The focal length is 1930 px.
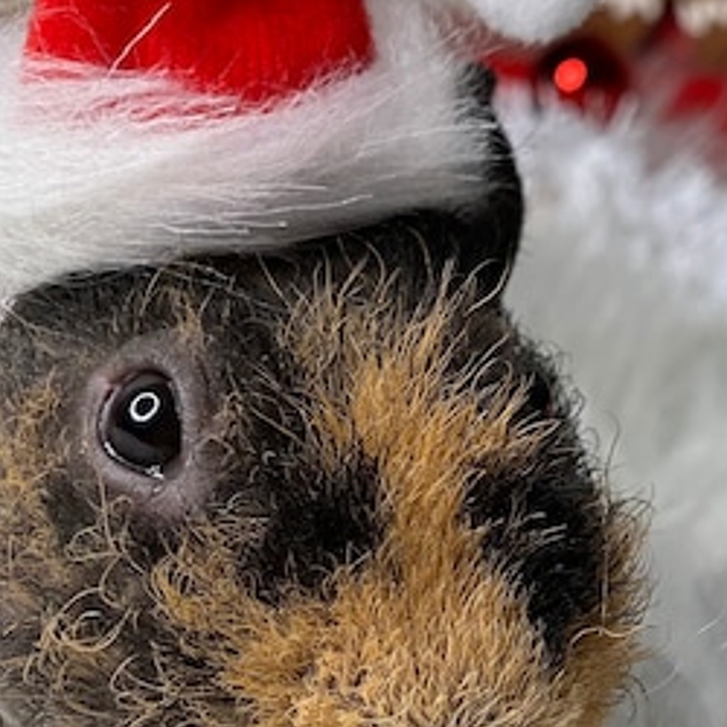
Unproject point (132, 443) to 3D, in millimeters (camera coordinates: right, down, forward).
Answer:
(-29, 10, 245)

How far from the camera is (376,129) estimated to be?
262 mm

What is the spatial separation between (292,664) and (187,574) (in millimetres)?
18

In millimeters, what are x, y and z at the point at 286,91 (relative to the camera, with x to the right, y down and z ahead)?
(-10, -37, 258)

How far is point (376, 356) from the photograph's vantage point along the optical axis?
24cm

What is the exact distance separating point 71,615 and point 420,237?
71mm

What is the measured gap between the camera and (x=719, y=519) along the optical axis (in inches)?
18.3

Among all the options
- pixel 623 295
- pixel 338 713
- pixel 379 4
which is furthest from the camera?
pixel 623 295

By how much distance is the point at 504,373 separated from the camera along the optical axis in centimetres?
25

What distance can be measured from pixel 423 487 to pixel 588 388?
0.27m

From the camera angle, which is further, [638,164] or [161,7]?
[638,164]

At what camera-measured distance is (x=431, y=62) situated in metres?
0.28

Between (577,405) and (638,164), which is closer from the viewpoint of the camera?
(577,405)

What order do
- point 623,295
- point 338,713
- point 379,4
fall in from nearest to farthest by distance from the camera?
point 338,713
point 379,4
point 623,295

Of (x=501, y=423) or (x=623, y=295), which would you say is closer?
(x=501, y=423)

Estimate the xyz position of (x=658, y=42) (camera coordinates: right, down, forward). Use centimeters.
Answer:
(11, -12, 70)

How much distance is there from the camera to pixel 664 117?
0.66 meters

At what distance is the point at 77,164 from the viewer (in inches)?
9.7

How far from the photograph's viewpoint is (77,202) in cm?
25

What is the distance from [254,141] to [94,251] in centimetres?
3

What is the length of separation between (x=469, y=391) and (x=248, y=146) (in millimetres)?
43

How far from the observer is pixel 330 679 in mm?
227

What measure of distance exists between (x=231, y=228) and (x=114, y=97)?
23 mm
